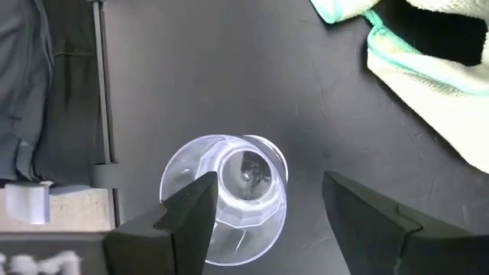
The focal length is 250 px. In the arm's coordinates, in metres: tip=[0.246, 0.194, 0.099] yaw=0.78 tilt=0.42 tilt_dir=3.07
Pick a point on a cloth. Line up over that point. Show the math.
Cloth: at (440, 86)
Where the gripper would land: (292, 154)
Error right in the image ≈ 0.097 m
Error up in the image ≈ 0.050 m
Image right, in the arm's axes = (cos(yaw), sin(yaw)) = (cos(0.78), sin(0.78)) = (0.711, 0.703)
Image up, in the arm's axes = (-sin(yaw), cos(yaw)) = (-0.703, 0.711)
Move = error right × image right + error up × image up = 0.097 × (0.711, 0.703) + 0.050 × (-0.703, 0.711) = (0.034, 0.104) m
Goal = tip + move = (0.246, 0.194) + (0.034, 0.104) = (0.280, 0.298) m
Distance to move = √(0.034² + 0.104²) = 0.109 m
Lined up before moving (within 0.02 m)? 0.109 ≥ 0.02, so no
